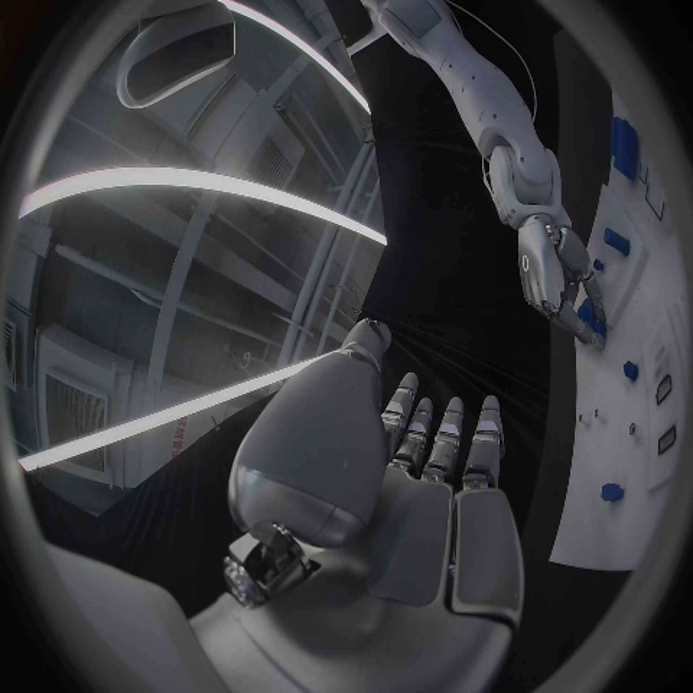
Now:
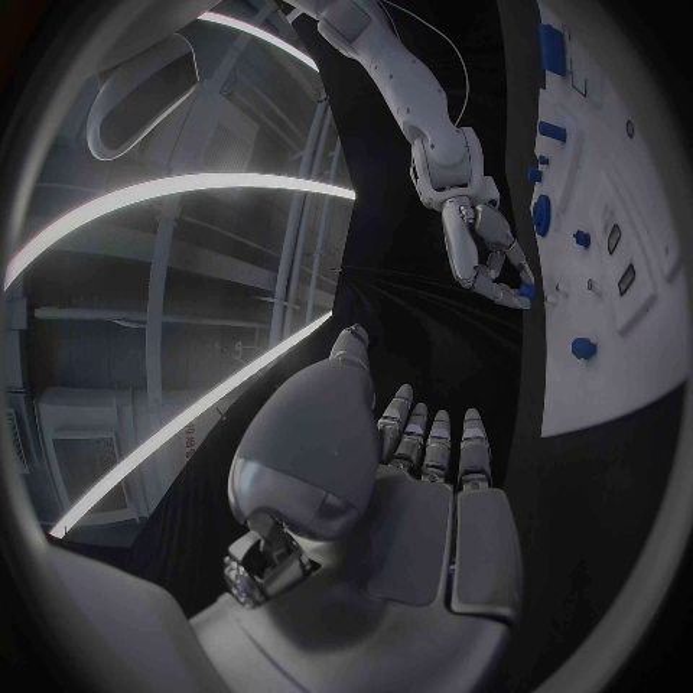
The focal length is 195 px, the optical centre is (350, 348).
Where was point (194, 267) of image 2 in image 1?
[218, 267]
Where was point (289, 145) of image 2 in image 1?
[330, 176]
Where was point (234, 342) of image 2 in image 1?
[243, 351]
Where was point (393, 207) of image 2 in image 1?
[422, 262]
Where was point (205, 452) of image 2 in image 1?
[192, 456]
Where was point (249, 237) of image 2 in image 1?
[276, 254]
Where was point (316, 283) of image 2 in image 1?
[334, 316]
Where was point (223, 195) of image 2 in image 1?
[259, 206]
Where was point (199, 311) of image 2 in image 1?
[216, 310]
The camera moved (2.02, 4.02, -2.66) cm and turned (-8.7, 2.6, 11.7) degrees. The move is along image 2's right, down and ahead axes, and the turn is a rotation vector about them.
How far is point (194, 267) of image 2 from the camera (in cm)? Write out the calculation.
Match in image 1: (218, 267)
Lens distortion: too large to triangulate
Depth by eye: about 161.9 cm
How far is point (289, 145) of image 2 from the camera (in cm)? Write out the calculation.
Match in image 1: (330, 176)
Lens distortion: too large to triangulate
Depth by eye: about 206.6 cm
